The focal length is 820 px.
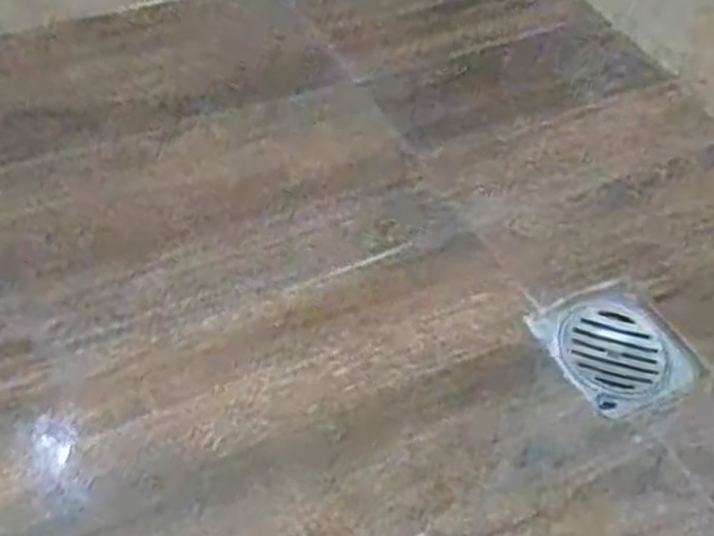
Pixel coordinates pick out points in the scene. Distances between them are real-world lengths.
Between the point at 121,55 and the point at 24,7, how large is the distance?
12.6cm

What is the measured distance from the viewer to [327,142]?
0.90m

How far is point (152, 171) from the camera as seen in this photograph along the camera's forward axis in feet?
2.68

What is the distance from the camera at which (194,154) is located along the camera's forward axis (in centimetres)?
84.5

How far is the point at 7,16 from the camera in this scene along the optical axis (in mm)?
920

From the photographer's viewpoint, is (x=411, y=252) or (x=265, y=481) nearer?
(x=265, y=481)

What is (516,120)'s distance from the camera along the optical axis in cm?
94.2

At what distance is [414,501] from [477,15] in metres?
0.67

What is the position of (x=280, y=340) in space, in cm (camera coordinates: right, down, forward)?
(-6.6, 6.3, 70.2)

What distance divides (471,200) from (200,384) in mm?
343

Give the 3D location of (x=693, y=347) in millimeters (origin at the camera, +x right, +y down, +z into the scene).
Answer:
(295, 70, 738)

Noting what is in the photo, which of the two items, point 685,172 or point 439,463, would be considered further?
point 685,172

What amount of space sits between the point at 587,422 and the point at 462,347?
0.387ft

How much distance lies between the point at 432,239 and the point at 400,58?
11.87 inches

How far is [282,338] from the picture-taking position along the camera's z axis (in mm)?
705

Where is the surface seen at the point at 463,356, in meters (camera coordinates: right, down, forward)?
(0.092, 0.076, 0.712)

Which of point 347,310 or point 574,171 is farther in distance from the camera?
point 574,171

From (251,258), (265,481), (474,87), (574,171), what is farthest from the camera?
(474,87)

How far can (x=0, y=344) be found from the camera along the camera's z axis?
26.19 inches

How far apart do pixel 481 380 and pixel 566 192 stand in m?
0.26

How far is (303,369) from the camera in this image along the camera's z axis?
68.6 cm

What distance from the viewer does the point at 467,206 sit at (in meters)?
0.83

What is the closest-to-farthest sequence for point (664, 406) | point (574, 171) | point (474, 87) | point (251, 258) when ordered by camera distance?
point (664, 406) → point (251, 258) → point (574, 171) → point (474, 87)
